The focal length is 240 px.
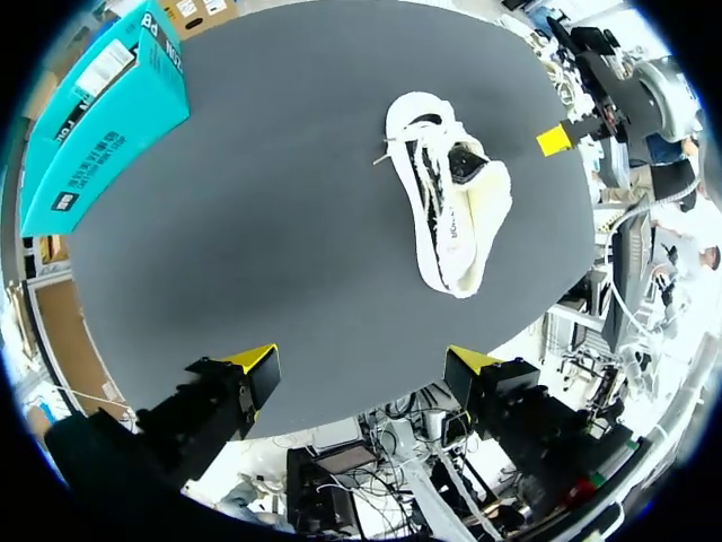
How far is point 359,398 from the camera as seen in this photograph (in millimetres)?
312

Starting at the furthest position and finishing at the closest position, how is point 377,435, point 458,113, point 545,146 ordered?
1. point 377,435
2. point 458,113
3. point 545,146

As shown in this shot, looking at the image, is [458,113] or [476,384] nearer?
[476,384]

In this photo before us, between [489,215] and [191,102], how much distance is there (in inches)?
16.81

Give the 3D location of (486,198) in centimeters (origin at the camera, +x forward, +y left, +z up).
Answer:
(22.9, -13.5, 7.5)

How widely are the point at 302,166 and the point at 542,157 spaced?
1.463ft

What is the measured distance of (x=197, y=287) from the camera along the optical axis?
0.817 feet

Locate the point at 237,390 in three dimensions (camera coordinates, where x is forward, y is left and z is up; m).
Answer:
(0.068, 0.045, -0.044)

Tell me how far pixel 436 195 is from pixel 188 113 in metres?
0.34

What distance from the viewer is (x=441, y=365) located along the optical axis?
335 mm

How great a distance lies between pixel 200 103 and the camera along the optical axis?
21.4 centimetres

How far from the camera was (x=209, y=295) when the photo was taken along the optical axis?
0.25m

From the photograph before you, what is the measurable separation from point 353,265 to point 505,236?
249 millimetres

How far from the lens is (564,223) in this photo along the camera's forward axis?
0.37m

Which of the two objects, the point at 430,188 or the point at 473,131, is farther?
the point at 473,131

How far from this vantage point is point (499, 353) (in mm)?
1362

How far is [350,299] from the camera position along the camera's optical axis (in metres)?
0.29

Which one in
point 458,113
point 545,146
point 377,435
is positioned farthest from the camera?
point 377,435

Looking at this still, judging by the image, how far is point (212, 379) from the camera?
62 mm

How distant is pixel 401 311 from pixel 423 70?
37.1cm

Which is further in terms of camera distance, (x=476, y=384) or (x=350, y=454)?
(x=350, y=454)

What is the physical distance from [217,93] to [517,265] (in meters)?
0.54

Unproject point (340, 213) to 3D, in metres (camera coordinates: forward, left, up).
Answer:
(0.276, 0.028, 0.062)
